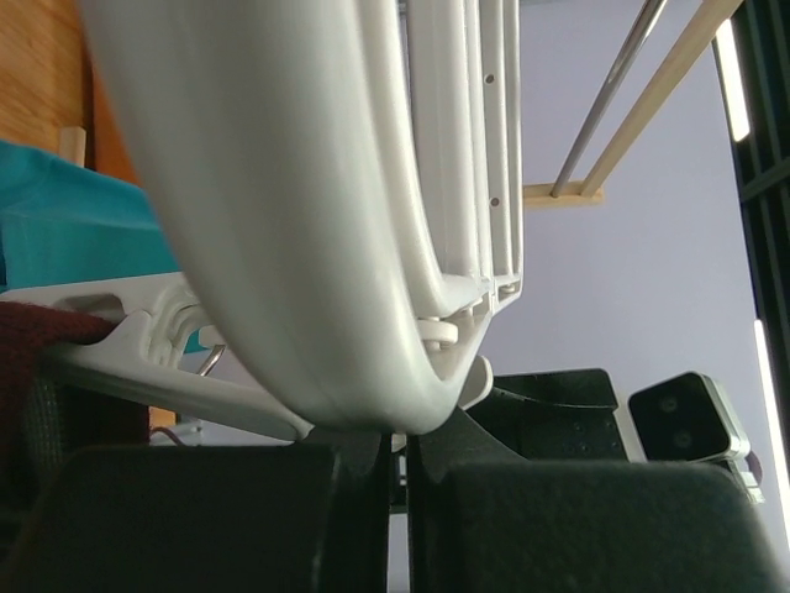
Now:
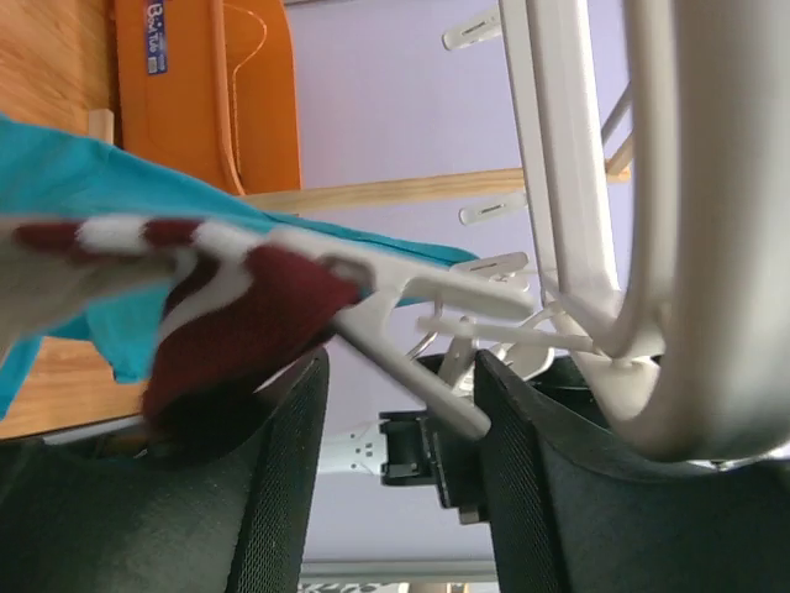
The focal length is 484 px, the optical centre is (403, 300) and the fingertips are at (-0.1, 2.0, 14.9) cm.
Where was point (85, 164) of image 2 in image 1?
[23, 175]
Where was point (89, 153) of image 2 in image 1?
[29, 163]
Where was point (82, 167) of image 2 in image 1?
[19, 178]
